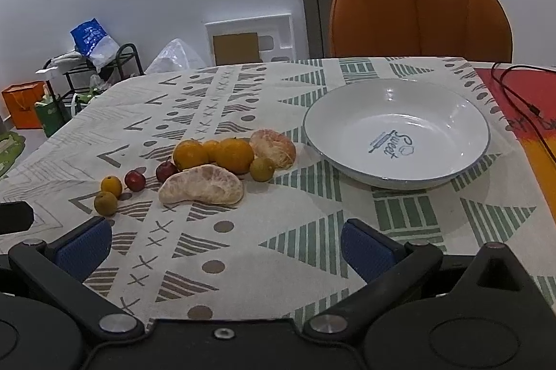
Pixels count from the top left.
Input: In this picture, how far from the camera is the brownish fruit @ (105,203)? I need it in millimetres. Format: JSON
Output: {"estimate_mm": 358}
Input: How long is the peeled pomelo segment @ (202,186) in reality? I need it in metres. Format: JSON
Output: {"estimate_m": 0.087}
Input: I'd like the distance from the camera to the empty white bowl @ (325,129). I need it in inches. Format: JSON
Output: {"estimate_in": 15.4}
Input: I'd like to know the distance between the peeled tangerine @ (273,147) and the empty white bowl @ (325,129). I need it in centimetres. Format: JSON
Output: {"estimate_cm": 6.2}
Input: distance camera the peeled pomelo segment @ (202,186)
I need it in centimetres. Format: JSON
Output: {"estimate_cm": 36.2}
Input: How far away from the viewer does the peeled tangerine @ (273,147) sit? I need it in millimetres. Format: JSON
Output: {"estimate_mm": 394}
